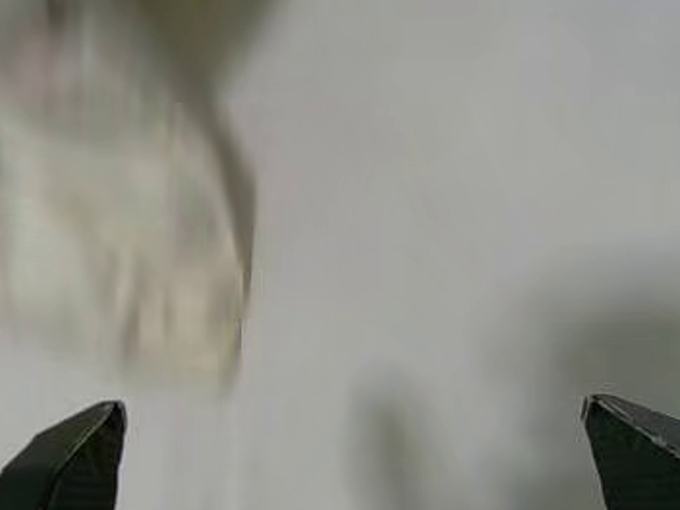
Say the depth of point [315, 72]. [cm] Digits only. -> 30.8
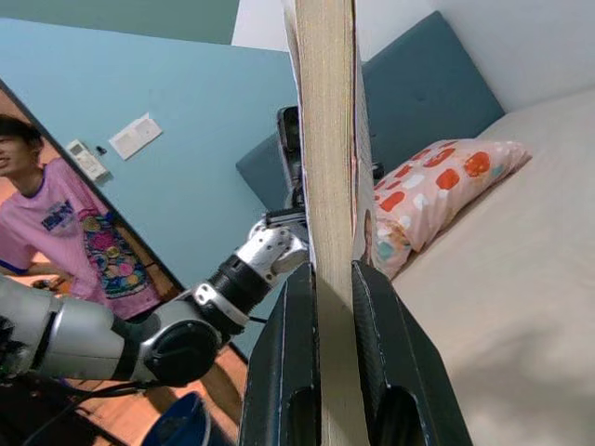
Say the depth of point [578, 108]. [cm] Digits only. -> 92.9
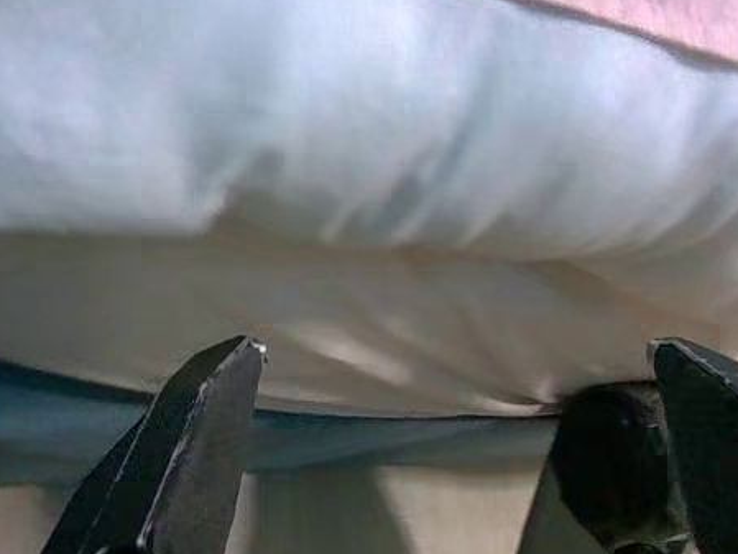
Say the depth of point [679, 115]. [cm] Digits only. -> 18.6
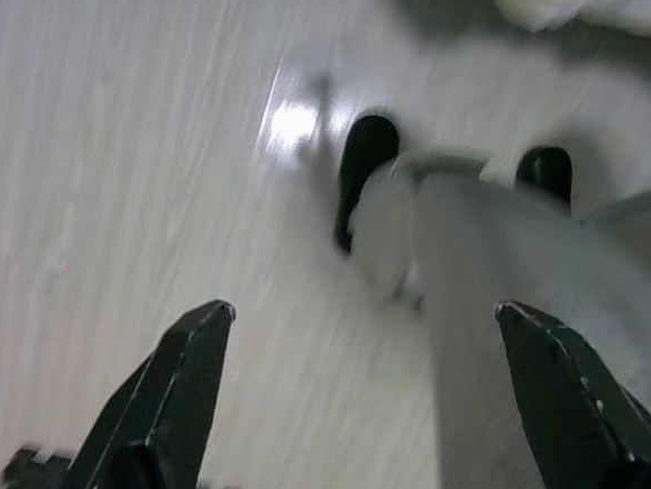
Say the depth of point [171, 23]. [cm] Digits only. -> 56.3
